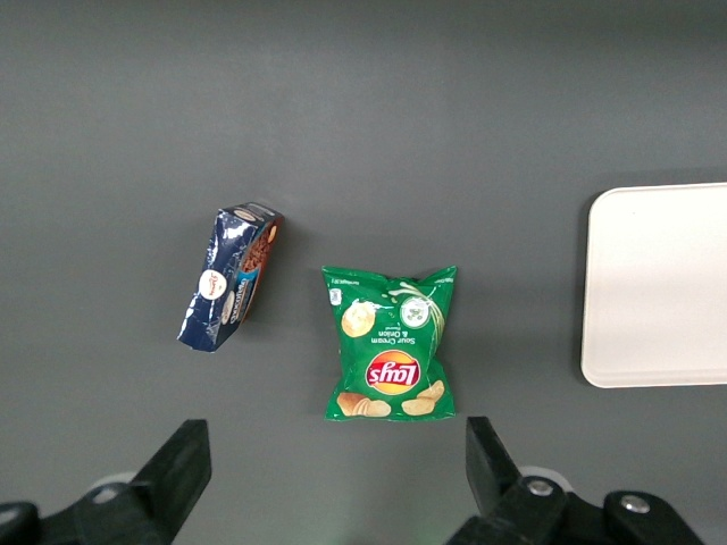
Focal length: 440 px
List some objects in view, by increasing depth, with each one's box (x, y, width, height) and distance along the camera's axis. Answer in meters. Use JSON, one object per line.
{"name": "dark blue snack box", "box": [177, 202, 107, 150], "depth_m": 0.449}
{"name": "green chip bag", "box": [323, 266, 134, 155], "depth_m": 0.515}
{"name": "white tray", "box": [582, 183, 145, 204], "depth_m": 0.565}

